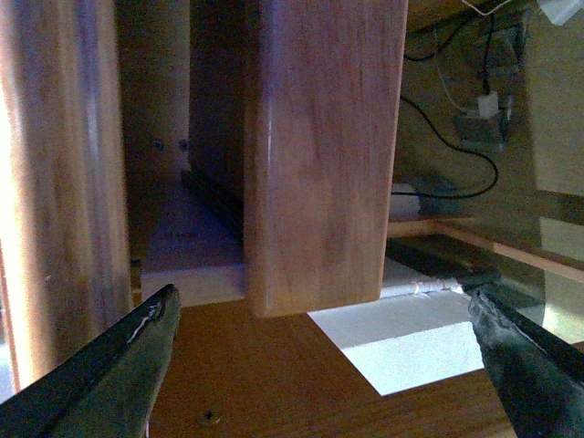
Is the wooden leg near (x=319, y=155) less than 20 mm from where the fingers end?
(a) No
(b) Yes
a
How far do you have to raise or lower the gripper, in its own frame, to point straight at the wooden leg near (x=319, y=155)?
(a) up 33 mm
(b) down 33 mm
a
